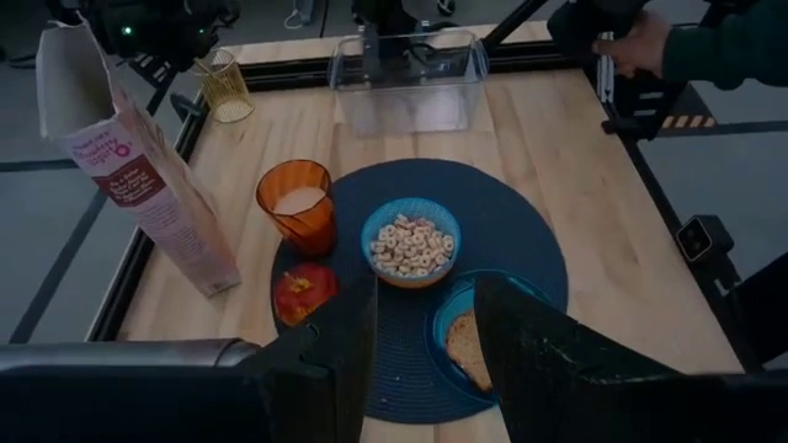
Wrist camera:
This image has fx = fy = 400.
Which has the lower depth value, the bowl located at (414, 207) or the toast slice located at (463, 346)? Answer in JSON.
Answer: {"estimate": "toast slice"}
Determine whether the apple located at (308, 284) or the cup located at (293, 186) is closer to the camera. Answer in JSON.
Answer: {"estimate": "apple"}
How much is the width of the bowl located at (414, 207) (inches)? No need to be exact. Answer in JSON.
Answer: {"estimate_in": 5}
